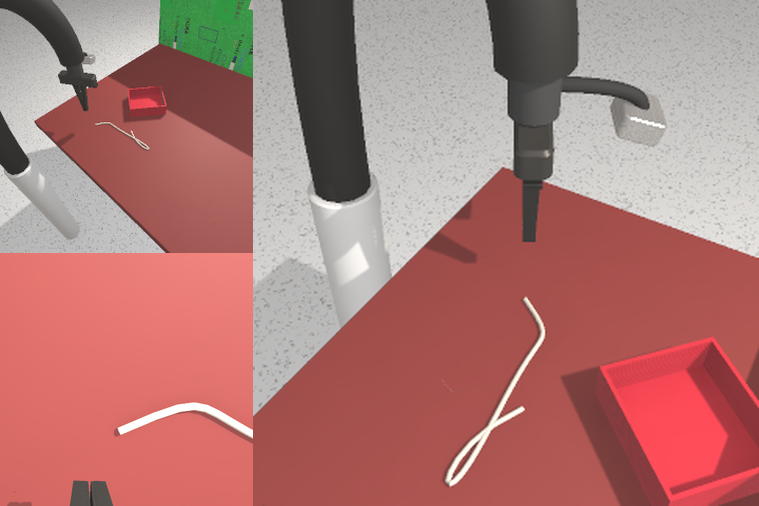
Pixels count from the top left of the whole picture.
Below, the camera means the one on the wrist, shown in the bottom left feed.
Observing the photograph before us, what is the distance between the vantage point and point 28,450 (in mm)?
220

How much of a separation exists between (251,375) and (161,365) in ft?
0.189

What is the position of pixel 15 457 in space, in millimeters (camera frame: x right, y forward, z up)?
(-75, 221, -53)

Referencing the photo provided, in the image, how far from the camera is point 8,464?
221mm

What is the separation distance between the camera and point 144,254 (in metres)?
0.198

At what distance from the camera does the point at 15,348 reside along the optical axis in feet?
0.659

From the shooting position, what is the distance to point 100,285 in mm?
199

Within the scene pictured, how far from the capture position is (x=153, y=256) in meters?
0.199

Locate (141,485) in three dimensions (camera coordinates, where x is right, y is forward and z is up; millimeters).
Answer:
(10, 239, -74)

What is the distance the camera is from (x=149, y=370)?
0.217m

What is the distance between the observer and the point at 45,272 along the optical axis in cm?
19.2

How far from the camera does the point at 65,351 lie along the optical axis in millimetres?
206

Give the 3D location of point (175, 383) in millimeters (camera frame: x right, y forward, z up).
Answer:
(31, 222, -2)
